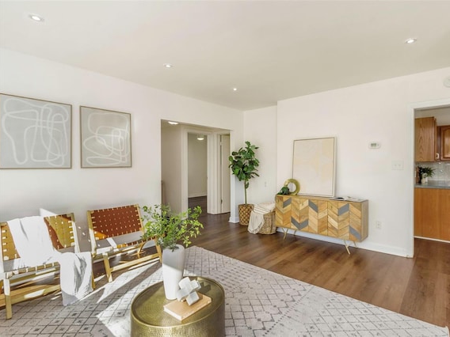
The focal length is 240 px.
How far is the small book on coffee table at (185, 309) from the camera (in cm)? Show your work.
Edge pixels: (169, 315), (205, 295)
Real size ≈ 28.5 cm
Size in the image = √((205 − 169)² + (315 − 295)²) = 41 px
Depth = focal length × real size ÷ size in the image = 240 × 28.5 ÷ 41 = 166.8 cm
